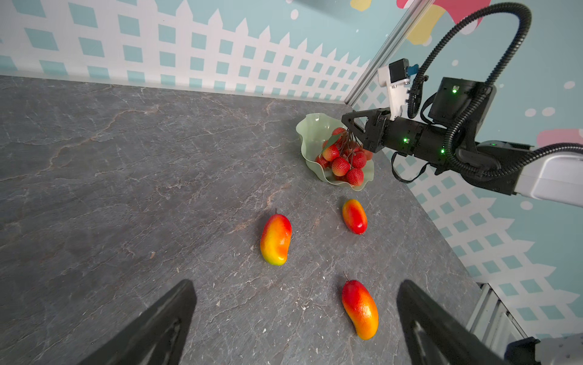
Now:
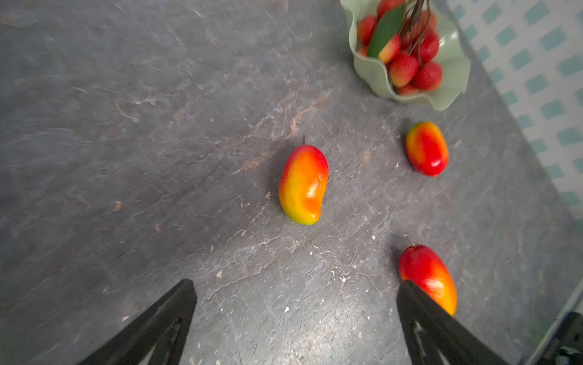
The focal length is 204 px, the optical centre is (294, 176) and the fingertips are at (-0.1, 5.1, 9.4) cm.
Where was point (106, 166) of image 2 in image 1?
[147, 228]
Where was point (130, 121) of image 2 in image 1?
[164, 199]
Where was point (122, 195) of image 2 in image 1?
[156, 247]
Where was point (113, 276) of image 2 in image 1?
[146, 304]
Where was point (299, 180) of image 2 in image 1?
[274, 235]
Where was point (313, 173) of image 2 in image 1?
[282, 231]
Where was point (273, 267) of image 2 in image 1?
[255, 299]
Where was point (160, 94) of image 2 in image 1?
[184, 181]
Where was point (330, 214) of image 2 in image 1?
[294, 261]
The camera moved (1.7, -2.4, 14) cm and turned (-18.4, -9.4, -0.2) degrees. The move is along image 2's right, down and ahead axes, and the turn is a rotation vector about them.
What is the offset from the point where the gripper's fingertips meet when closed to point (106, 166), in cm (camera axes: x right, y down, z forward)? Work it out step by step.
Match in image 1: (147, 228)
Lens distortion: small
With the camera's turn undone = (147, 228) rotated by (18.4, 9.4, 0.2) degrees = (196, 159)
Shift in x = 196 - 106 = 90 px
Pixels from centre = 196 - 294 = -98 px
Depth = (focal length * move right - pixels from centre * move ahead) / shift = (204 * 1.7 - (-98) * 14) / 90 = (346.8 - (-1372)) / 90 = 1718.8 / 90 = 19.1 cm
Right of the camera = (x - centre x) * depth / focal length = (106 - 294) * 19.1 / 204 = -17.6 cm
Down from the camera = (y - centre y) * depth / focal length = (166 - 176) * 19.1 / 204 = -0.9 cm
Offset = (right, down, depth) - fingertips = (-17.6, -0.9, 19.1) - (-0.1, 5.1, 9.4) = (-17.5, -6.0, 9.7) cm
Would the fingertips close on that exact spot? no
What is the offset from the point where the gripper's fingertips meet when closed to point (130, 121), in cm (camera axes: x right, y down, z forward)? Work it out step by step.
Match in image 1: (164, 199)
Lens distortion: small
With the camera's turn undone = (164, 199) rotated by (18.4, 9.4, 0.2) degrees = (206, 133)
Shift in x = 206 - 130 = 76 px
Pixels from centre = 206 - 294 = -88 px
Depth = (focal length * move right - pixels from centre * move ahead) / shift = (204 * 1.7 - (-88) * 14) / 76 = (346.8 - (-1232)) / 76 = 1578.8 / 76 = 20.8 cm
Right of the camera ≈ -16.8 cm
Down from the camera ≈ -5.3 cm
Offset = (right, down, depth) - fingertips = (-16.8, -5.3, 20.8) - (-0.1, 5.1, 9.4) = (-16.7, -10.4, 11.4) cm
Would the fingertips close on that exact spot? no
